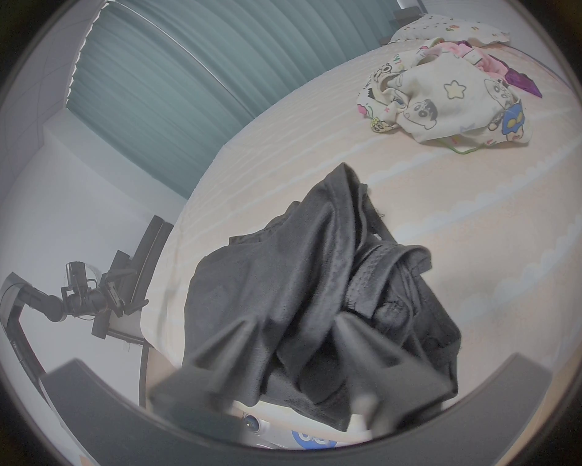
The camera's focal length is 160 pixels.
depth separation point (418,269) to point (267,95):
41 in.
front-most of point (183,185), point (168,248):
Point (168,248).
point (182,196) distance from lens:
83 in.
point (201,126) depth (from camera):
53 in.
